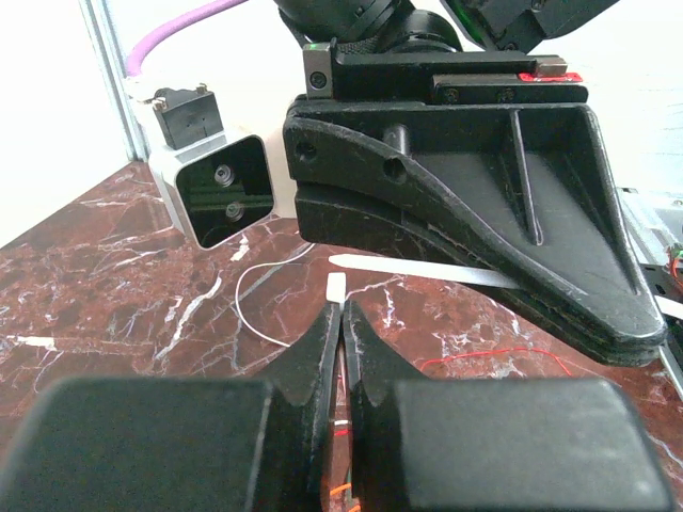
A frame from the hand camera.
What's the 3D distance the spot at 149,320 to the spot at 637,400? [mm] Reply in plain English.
The distance separating the spot at 149,320 and the spot at 637,400 is roughly 421 millimetres.

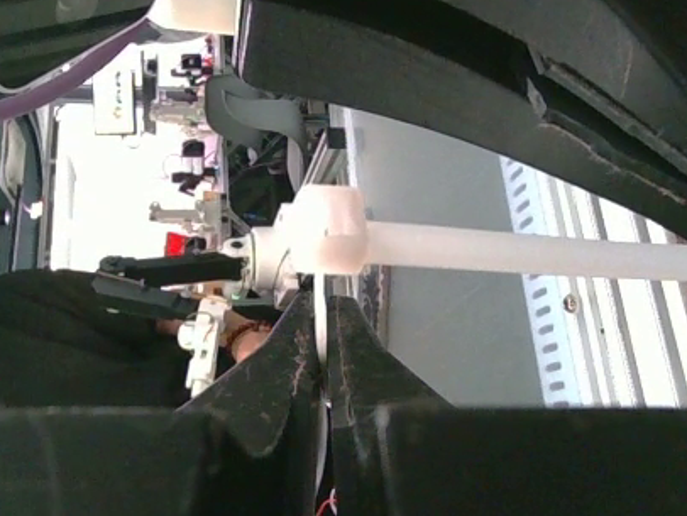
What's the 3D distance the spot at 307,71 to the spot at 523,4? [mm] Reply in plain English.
The distance separating the spot at 307,71 and the spot at 523,4 is roughly 42 millimetres.

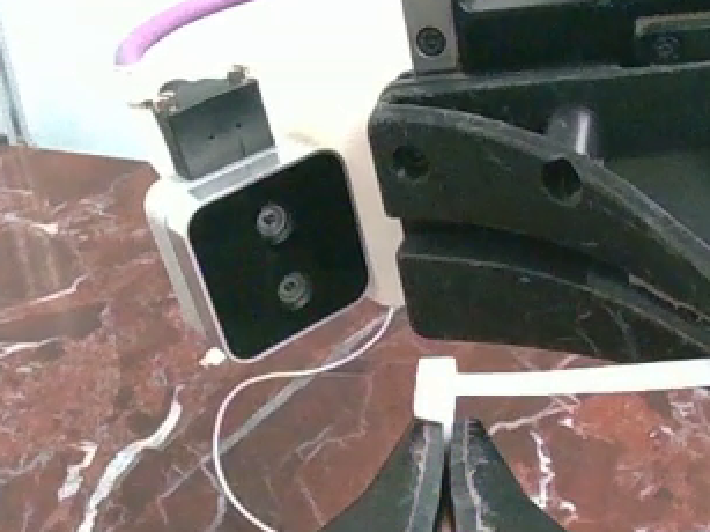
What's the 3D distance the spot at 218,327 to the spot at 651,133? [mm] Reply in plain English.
The distance separating the spot at 218,327 and the spot at 651,133 is roughly 102 millimetres.

